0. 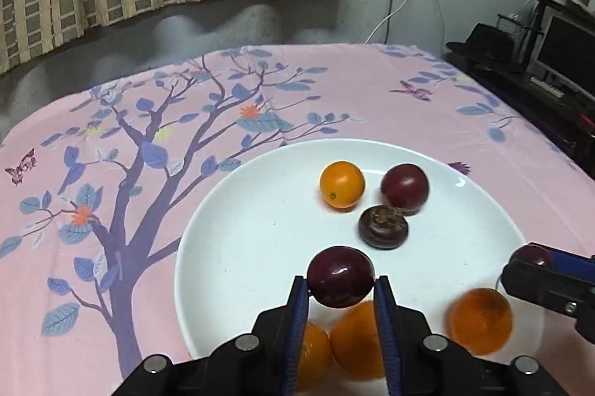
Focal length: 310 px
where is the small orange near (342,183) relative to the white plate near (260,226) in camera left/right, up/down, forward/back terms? Right: 6.3 centimetres, up: 3.3 centimetres and forward: 0.6 centimetres.
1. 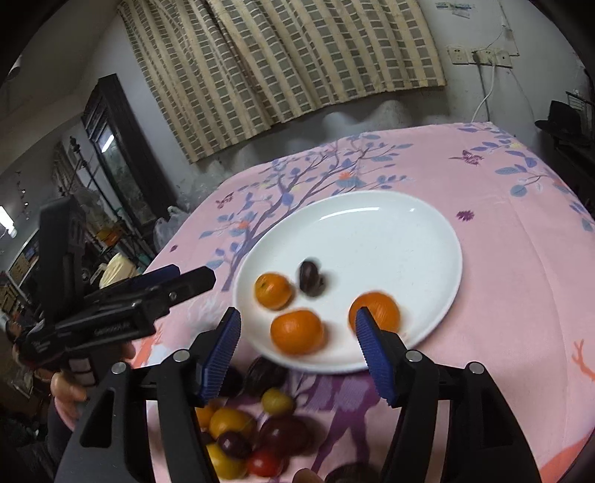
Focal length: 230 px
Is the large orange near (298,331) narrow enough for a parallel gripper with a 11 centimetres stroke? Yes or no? Yes.
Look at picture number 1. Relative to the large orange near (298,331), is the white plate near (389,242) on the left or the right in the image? Right.
